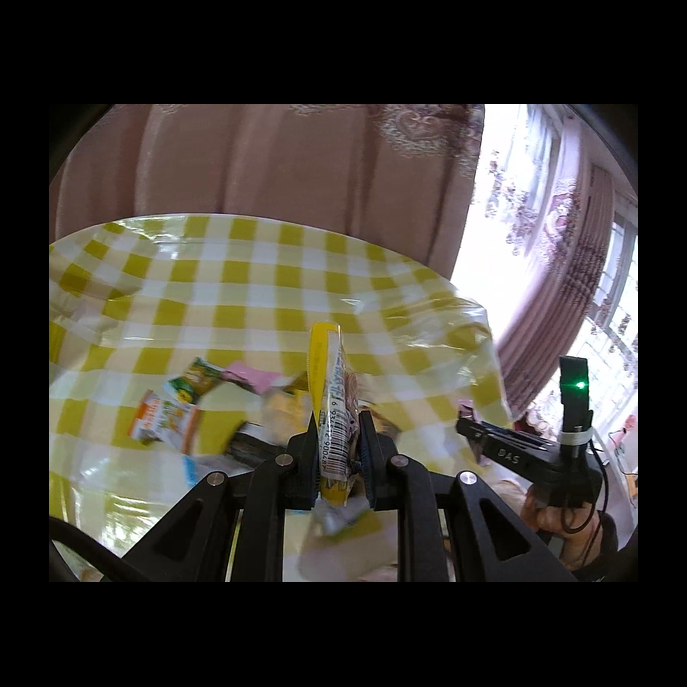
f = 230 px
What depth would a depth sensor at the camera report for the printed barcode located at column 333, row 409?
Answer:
9.4 cm
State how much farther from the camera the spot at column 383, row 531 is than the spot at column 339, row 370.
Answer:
7.2 cm
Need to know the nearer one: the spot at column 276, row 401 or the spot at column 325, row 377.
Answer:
the spot at column 325, row 377
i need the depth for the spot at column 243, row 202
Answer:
40.1 cm
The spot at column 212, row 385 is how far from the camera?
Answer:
24.9 cm
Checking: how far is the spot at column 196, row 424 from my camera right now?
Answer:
20.5 cm
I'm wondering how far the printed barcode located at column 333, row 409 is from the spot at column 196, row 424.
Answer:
19.7 cm
